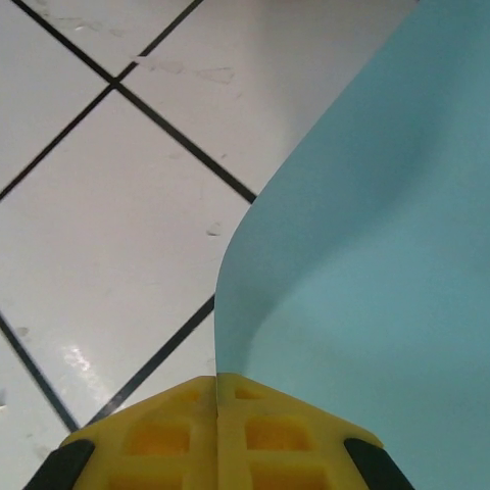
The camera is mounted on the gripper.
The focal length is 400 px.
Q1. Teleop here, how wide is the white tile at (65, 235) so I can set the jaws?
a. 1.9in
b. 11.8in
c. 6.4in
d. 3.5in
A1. d

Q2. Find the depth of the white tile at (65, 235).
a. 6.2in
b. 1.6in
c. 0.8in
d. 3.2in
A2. a

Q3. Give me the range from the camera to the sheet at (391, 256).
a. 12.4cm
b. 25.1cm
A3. a

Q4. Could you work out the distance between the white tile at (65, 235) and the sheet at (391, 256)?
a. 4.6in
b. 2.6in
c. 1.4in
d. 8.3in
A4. a

